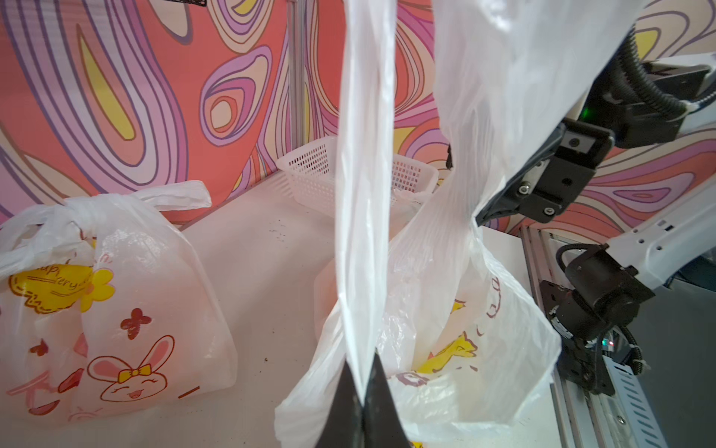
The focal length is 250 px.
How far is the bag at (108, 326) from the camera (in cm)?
24.7
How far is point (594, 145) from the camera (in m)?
0.177
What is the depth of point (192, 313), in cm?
28.9
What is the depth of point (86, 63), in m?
0.363
